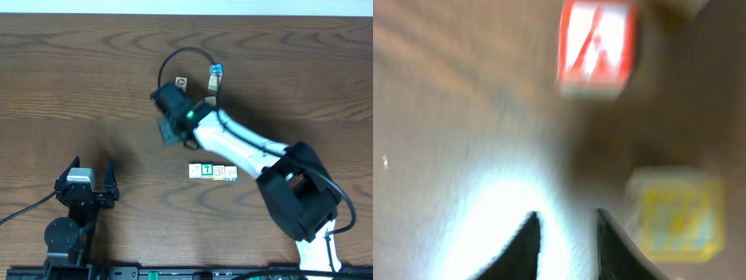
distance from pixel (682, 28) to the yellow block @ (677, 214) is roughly 9.2 centimeters
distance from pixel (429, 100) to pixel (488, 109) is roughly 3.4 centimeters
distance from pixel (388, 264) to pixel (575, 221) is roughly 11.5 centimeters
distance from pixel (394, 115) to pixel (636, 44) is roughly 13.8 centimeters
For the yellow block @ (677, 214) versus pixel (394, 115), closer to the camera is the yellow block @ (677, 214).
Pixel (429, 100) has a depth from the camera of 14.1 centimeters.
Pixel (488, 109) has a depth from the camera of 13.8 centimeters.
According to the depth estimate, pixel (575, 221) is 13.7 centimeters from the camera.
